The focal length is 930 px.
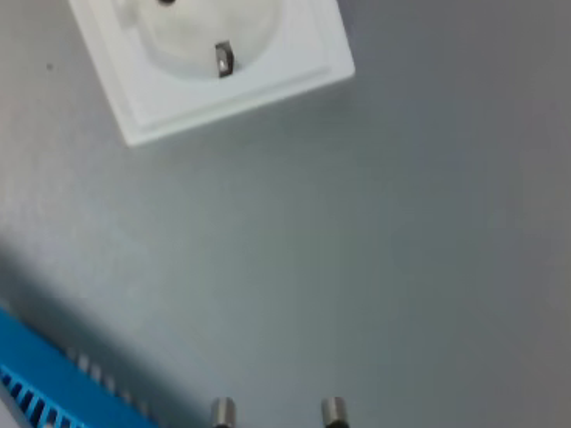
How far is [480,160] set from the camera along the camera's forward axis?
11.60 inches

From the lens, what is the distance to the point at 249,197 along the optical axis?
0.975 feet

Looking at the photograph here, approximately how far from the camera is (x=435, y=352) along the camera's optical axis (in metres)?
0.320

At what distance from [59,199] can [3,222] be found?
0.79 inches

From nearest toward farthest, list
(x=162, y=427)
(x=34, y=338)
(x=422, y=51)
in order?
(x=422, y=51) → (x=34, y=338) → (x=162, y=427)

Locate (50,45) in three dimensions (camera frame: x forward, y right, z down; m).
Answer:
(0.278, -0.069, -0.049)

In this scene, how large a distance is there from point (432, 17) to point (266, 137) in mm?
60

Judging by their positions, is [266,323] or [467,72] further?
[266,323]

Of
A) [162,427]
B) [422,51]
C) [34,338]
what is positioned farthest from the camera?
[162,427]

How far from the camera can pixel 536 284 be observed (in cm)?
31.1

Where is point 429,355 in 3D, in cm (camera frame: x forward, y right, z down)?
(32.0, 4.9, 4.9)

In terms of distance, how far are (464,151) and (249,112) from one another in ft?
0.222

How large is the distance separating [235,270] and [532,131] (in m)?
0.103

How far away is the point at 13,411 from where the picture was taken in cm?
28.0

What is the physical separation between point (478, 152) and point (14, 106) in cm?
14.2

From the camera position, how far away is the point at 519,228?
30.4 centimetres

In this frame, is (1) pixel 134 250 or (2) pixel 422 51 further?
(1) pixel 134 250

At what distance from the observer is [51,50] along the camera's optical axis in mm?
279

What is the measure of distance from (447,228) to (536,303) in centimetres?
4.1

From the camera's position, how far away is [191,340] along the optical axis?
1.036ft

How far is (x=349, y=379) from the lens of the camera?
1.059 feet

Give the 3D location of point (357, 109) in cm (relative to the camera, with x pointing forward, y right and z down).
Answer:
(28.8, 2.2, -3.2)

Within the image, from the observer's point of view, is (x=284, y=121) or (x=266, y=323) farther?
(x=266, y=323)
